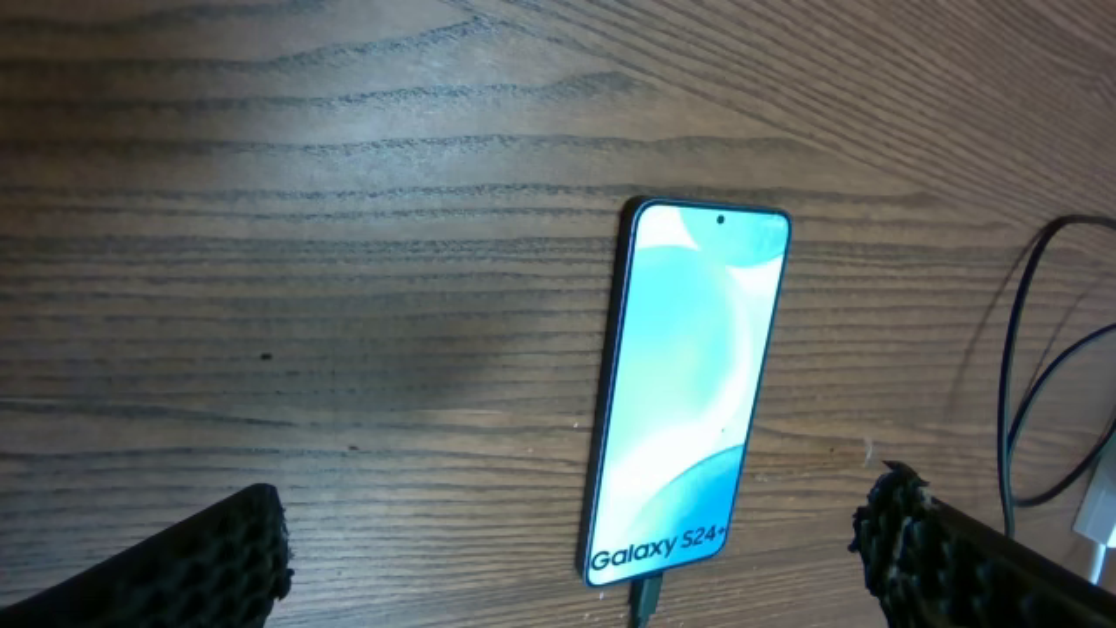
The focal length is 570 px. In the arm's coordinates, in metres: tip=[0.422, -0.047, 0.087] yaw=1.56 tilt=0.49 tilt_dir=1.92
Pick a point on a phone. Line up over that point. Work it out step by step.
Phone: at (700, 250)
Where the gripper would land: (419, 344)
Gap right in the picture ≈ 0.100 m
Gap up in the picture ≈ 0.024 m
Picture right, in the arm's axes = (cos(yaw), sin(yaw)) = (cos(1.56), sin(1.56)) = (0.011, 1.000)
Picture up, in the arm's axes = (-sin(yaw), cos(yaw)) = (-1.000, 0.011)
Move = gap right × picture right + gap up × picture up = 0.100 × (0.011, 1.000) + 0.024 × (-1.000, 0.011) = (-0.023, 0.100) m
Goal = tip + move = (0.422, -0.047) + (-0.023, 0.100) = (0.399, 0.053) m
Length of the move = √((-0.023)² + 0.100²) = 0.103 m
Lined up already (within 0.02 m)? 0.103 ≥ 0.02, so no
